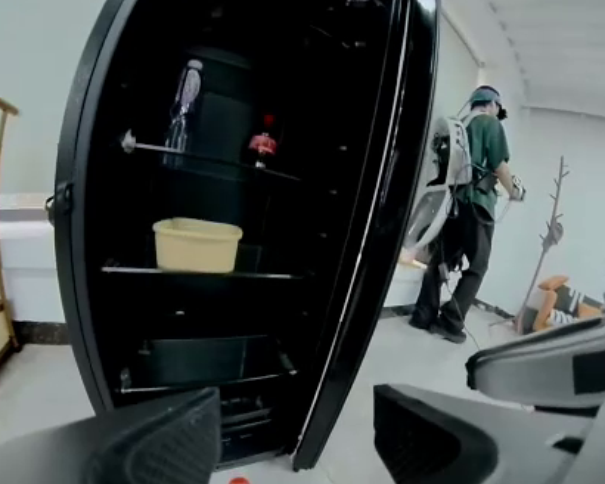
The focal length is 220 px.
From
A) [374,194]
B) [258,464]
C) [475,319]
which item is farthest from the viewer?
[475,319]

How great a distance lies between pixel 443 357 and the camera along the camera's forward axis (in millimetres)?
1037

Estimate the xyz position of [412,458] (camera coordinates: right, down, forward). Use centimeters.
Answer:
(3.5, 6.6, 4.5)

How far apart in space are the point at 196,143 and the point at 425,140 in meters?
0.44

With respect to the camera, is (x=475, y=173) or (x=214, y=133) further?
(x=475, y=173)

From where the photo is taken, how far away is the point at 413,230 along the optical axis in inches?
58.47

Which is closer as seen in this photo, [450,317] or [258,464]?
[258,464]

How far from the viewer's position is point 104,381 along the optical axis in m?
0.18

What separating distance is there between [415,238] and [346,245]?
4.452ft

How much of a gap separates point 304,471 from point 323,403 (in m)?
0.26

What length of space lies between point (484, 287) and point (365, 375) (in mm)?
2663

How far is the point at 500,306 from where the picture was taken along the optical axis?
2.23 meters

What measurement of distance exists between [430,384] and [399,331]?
0.50 metres

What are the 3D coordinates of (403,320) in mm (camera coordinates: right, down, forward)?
(742, 555, 1460)

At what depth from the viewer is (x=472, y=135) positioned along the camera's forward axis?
3.633 ft

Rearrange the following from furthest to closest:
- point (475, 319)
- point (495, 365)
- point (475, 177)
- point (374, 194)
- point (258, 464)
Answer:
point (475, 319) > point (475, 177) > point (258, 464) > point (374, 194) > point (495, 365)

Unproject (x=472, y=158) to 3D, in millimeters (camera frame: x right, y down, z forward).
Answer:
(990, -528, 1122)

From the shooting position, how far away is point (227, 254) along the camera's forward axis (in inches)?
10.65

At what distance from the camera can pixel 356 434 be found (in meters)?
0.49

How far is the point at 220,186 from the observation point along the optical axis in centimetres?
47.5

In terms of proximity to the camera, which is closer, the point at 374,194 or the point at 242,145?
the point at 374,194

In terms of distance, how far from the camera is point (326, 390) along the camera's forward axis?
31.8 cm

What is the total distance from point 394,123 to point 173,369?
514 mm
